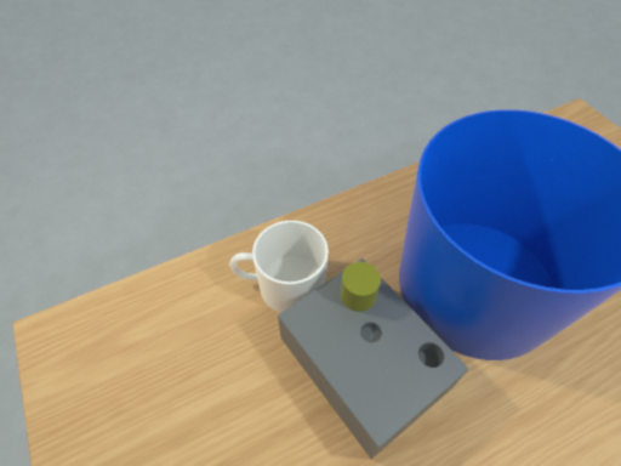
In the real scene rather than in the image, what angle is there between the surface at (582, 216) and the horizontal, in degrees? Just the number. 86
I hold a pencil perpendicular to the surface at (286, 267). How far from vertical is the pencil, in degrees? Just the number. 0
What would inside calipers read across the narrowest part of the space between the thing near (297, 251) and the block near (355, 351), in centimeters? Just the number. 0.9
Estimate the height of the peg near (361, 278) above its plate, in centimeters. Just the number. 4.4
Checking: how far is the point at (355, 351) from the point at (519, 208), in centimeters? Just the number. 34.4
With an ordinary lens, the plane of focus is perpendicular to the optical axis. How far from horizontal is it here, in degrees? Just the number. 35
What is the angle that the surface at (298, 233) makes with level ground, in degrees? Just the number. 89
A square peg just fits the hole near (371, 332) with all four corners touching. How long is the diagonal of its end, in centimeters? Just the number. 2.6
